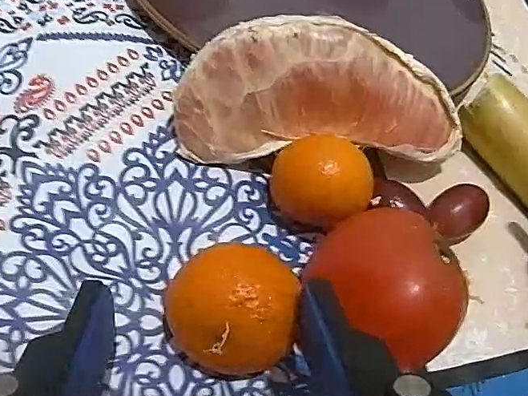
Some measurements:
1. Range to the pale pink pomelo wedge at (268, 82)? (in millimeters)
156 mm
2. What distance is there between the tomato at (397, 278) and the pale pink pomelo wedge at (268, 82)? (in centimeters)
7.4 cm
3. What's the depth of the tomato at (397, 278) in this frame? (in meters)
0.115 m
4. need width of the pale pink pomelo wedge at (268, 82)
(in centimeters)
3.9 cm
